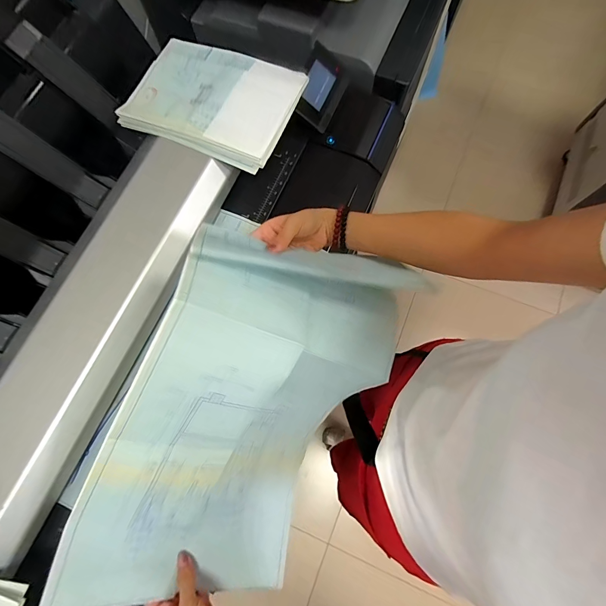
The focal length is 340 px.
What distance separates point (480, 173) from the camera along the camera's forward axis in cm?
183.8

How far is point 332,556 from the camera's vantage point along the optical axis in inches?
50.35

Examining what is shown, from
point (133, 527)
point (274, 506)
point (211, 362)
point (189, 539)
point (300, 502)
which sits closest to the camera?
point (211, 362)

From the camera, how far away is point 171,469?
0.41m

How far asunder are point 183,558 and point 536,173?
2.15m

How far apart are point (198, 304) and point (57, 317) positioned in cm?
51.5

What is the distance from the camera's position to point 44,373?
2.106 ft

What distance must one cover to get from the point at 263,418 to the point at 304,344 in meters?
0.15

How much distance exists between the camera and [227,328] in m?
0.34

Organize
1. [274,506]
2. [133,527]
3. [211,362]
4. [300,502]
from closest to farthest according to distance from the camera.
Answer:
[211,362], [133,527], [274,506], [300,502]

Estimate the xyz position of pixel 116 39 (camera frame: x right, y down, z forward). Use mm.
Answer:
(-390, -550, 701)

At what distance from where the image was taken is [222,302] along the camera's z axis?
1.087 ft

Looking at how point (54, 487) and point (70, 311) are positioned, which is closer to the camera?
point (54, 487)

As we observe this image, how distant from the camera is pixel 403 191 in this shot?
80.49 inches

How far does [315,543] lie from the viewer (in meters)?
1.29

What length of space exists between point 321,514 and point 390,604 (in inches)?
14.49

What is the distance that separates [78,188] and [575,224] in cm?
78.6

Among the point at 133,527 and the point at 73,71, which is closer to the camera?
the point at 133,527

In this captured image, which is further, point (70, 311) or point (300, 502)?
point (300, 502)

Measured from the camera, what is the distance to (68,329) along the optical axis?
674mm

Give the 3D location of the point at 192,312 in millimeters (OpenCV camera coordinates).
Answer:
(-105, 9, 317)

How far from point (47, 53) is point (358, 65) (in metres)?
0.64

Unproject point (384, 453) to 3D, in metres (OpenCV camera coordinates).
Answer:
(0.100, 0.183, 0.408)
